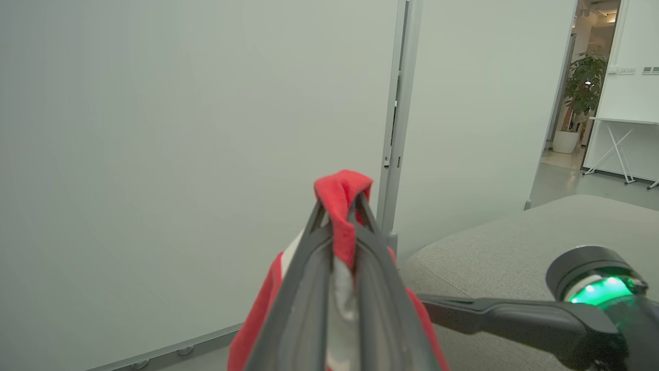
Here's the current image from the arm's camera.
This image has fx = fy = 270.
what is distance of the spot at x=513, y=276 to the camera Approximately 491 mm
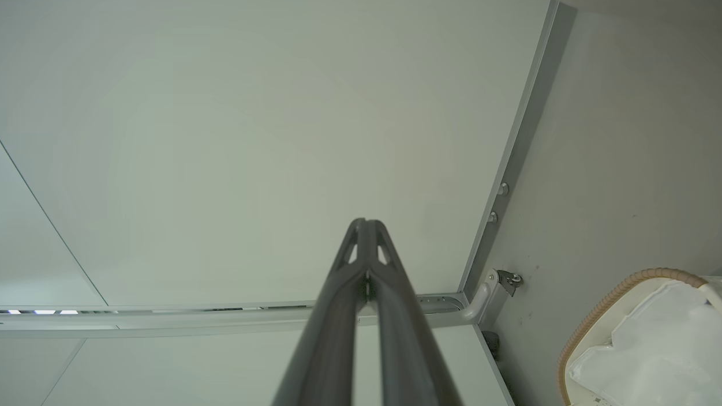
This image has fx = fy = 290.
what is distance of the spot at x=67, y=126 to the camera Approximately 561 mm
